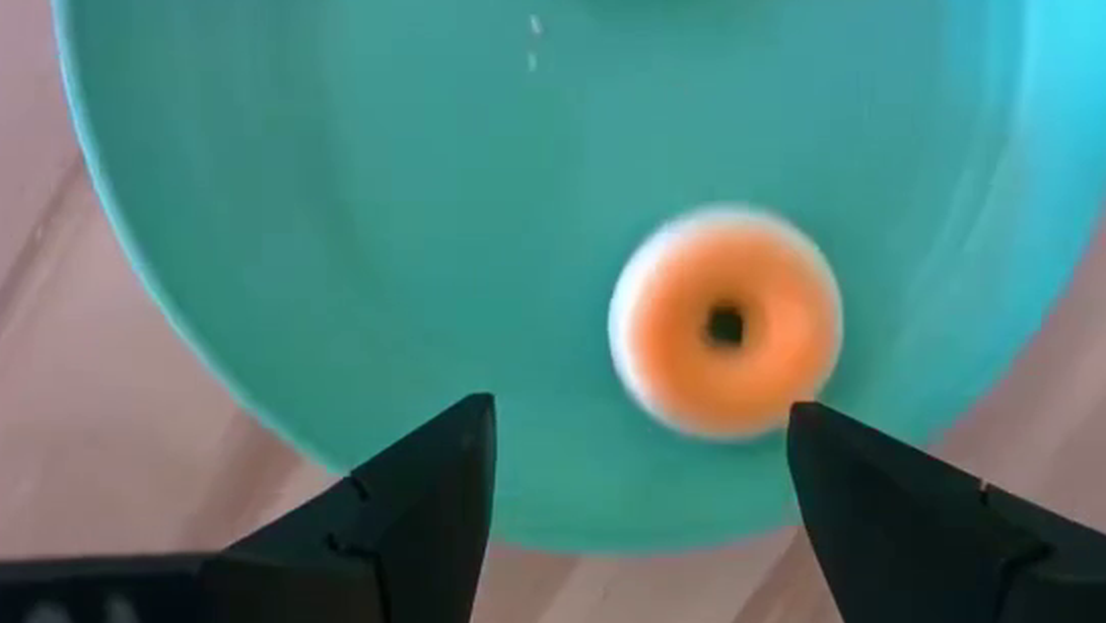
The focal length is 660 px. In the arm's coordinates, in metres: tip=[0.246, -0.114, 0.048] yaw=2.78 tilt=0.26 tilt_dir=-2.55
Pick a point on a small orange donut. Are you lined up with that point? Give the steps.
Small orange donut: pixel (725, 323)
Where the gripper would land: (621, 385)
Gap right in the picture ≈ 0.022 m
Gap up in the picture ≈ 0.012 m
Picture right, in the arm's axes = (cos(yaw), sin(yaw)) = (cos(2.78), sin(2.78)) = (-0.935, 0.354)
Picture up, in the arm's axes = (-sin(yaw), cos(yaw)) = (-0.354, -0.935)
Move = gap right × picture right + gap up × picture up = 0.022 × (-0.935, 0.354) + 0.012 × (-0.354, -0.935) = (-0.025, -0.003) m
Goal = tip + move = (0.246, -0.114) + (-0.025, -0.003) = (0.221, -0.117) m
Distance to move = √((-0.025)² + (-0.003)²) = 0.025 m
Lined up (within 0.02 m)? 0.025 ≥ 0.02, so no
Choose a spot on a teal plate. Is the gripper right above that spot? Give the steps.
Teal plate: pixel (244, 185)
Where the gripper would land: (621, 385)
Gap right in the picture ≈ -0.074 m
Gap up in the picture ≈ 0.041 m
Picture right, in the arm's axes = (cos(yaw), sin(yaw)) = (cos(2.78), sin(2.78)) = (-0.935, 0.354)
Picture up, in the arm's axes = (-sin(yaw), cos(yaw)) = (-0.354, -0.935)
Move = gap right × picture right + gap up × picture up = -0.074 × (-0.935, 0.354) + 0.041 × (-0.354, -0.935) = (0.055, -0.065) m
Goal = tip + move = (0.246, -0.114) + (0.055, -0.065) = (0.301, -0.179) m
Distance to move = √(0.055² + (-0.065)²) = 0.085 m
Lined up (within 0.02 m)? 0.085 ≥ 0.02, so no
